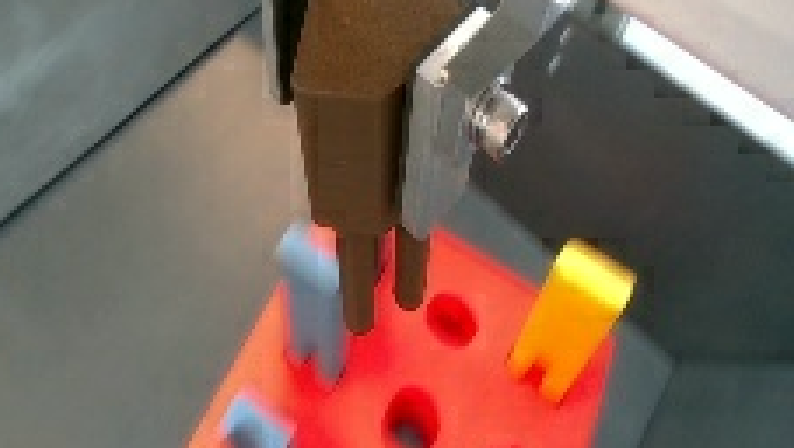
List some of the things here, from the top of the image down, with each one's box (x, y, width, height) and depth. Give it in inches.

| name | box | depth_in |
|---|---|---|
| blue block | [276, 224, 70, 158] | 12.0 |
| yellow block | [507, 242, 130, 160] | 12.0 |

